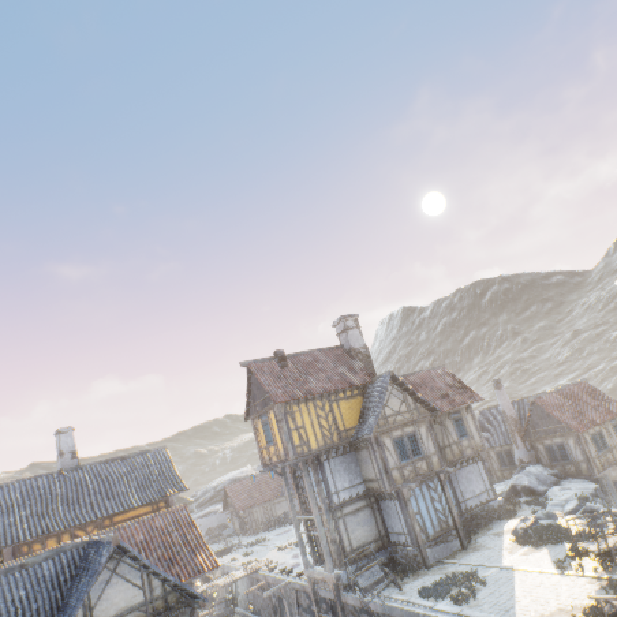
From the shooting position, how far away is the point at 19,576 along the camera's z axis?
47.0ft

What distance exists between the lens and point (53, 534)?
2185 cm

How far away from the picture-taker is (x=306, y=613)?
24.8m

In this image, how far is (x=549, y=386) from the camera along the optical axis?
76289mm

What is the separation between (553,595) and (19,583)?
18.0 meters

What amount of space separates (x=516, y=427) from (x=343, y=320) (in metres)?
16.8

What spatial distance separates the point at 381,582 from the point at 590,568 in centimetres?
869

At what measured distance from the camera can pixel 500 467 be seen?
117 feet

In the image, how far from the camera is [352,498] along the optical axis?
23579mm

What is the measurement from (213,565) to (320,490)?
20.6 ft

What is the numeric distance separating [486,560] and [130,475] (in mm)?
19993

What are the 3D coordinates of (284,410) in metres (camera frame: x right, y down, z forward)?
(-1.21, 5.62, 23.26)

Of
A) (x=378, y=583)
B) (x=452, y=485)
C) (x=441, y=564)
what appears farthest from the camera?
(x=452, y=485)

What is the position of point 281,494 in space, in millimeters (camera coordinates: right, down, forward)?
(-2992, 22280, 50695)

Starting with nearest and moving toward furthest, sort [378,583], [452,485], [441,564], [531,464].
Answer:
[378,583] → [441,564] → [452,485] → [531,464]

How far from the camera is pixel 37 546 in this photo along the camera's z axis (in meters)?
21.3

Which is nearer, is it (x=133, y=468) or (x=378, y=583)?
(x=378, y=583)

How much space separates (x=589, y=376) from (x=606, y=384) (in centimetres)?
690

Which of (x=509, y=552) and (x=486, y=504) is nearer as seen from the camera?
(x=509, y=552)

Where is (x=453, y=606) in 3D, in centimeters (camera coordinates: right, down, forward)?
(567, 1168, 1626)

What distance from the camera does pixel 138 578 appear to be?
1444 cm

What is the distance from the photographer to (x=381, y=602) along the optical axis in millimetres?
18313

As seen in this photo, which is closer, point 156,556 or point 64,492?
point 156,556
